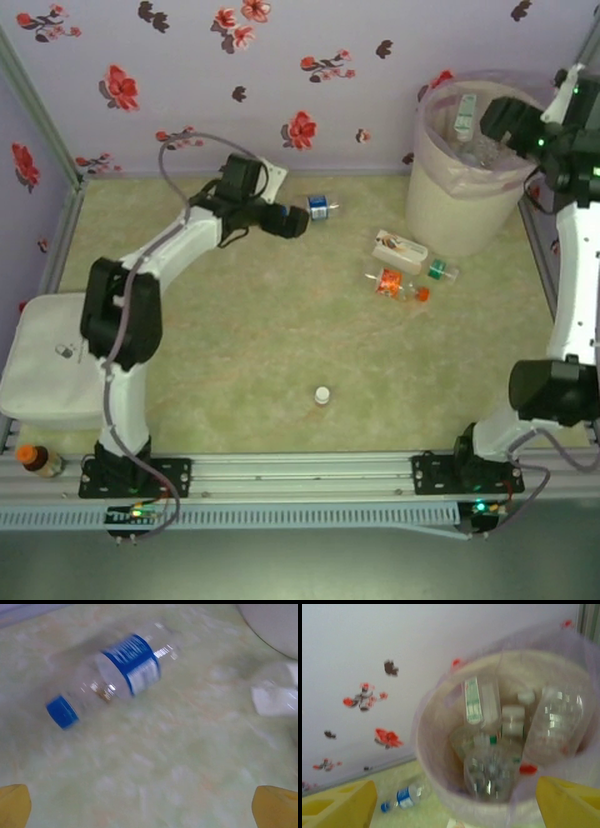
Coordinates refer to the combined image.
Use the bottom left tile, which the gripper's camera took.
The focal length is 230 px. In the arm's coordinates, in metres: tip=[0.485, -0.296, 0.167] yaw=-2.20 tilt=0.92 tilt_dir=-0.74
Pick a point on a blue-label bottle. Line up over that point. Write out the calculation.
Blue-label bottle: at (121, 678)
Going straight down, the gripper lands at: (119, 797)
Gap right in the image ≈ -0.007 m
Gap up in the image ≈ 0.103 m
Image right, in the arm's axes = (cos(yaw), sin(yaw)) = (cos(-2.20), sin(-2.20)) = (-0.589, -0.808)
Image up, in the arm's axes = (-sin(yaw), cos(yaw)) = (0.808, -0.589)
Move = gap right · image right + gap up · image up = -0.007 · (-0.589, -0.808) + 0.103 · (0.808, -0.589) = (0.087, -0.055) m
Target = tip + move = (0.485, -0.296) + (0.087, -0.055) = (0.572, -0.351) m
Distance to move = √(0.087² + (-0.055)²) = 0.103 m
Already lined up (within 0.02 m)? 0.103 ≥ 0.02, so no
